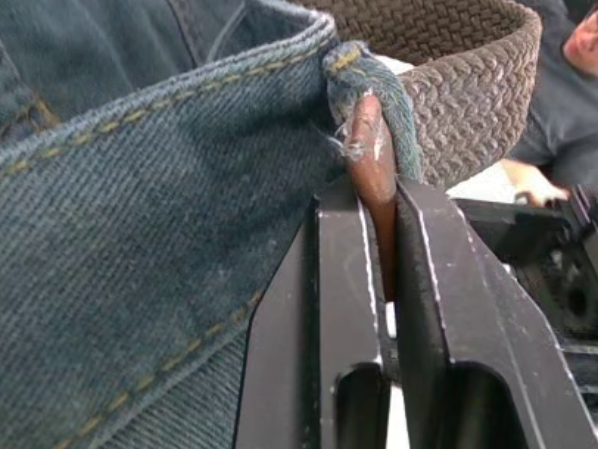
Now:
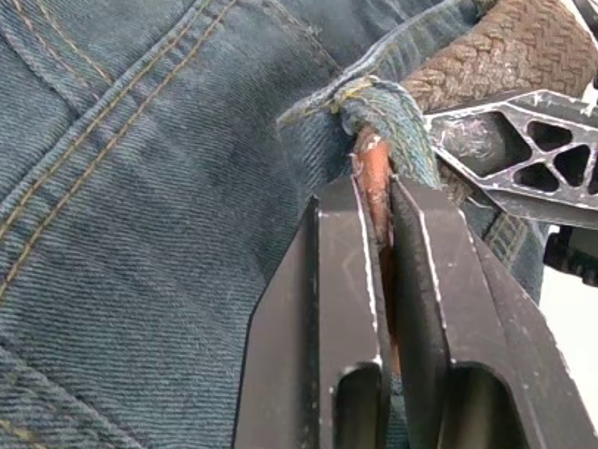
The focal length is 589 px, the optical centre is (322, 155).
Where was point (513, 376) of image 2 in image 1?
on the gripper
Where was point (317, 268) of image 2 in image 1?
on the gripper
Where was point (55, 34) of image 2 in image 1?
out of view
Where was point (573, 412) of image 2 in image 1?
on the gripper
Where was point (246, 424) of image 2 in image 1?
on the gripper
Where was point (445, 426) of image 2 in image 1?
on the gripper
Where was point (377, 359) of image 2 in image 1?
on the gripper
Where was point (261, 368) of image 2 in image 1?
on the gripper
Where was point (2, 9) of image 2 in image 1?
out of view
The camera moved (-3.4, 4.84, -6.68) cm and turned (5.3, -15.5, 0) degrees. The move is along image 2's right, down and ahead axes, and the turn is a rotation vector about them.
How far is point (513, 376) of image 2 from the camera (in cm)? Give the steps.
Same point in image 1: it moves with the camera, so can't triangulate
Depth by eye ≈ 5.9 cm
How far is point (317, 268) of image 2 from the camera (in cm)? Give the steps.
Same point in image 1: it moves with the camera, so can't triangulate
Depth by eye ≈ 7.0 cm
